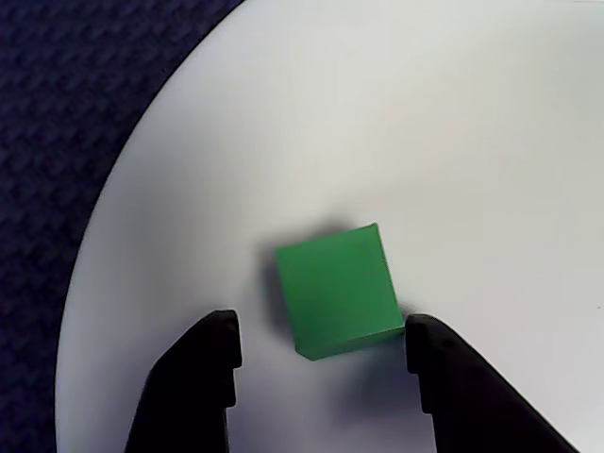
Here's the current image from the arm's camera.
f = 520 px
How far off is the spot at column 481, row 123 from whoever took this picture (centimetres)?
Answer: 12.6 cm.
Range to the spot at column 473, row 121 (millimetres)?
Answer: 125 mm.
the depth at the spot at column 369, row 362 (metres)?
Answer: 0.114 m.
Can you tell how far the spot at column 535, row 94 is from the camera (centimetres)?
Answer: 12.7 cm.
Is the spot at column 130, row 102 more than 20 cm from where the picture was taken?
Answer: No.
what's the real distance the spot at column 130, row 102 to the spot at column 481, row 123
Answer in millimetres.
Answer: 93 mm.
